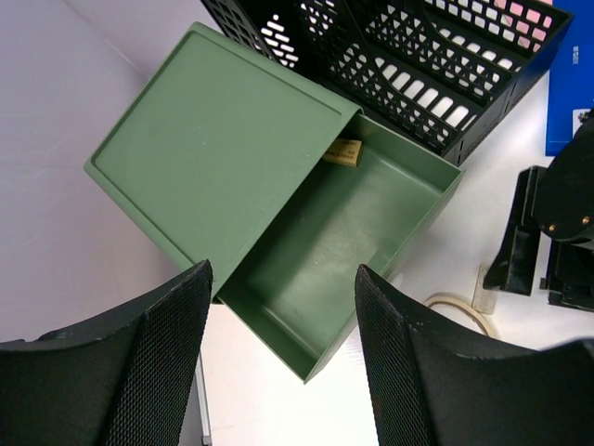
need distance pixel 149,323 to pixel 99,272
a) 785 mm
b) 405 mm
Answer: b
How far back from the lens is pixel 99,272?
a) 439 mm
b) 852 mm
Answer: a
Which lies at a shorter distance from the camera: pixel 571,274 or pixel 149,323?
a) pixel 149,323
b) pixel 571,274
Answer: a
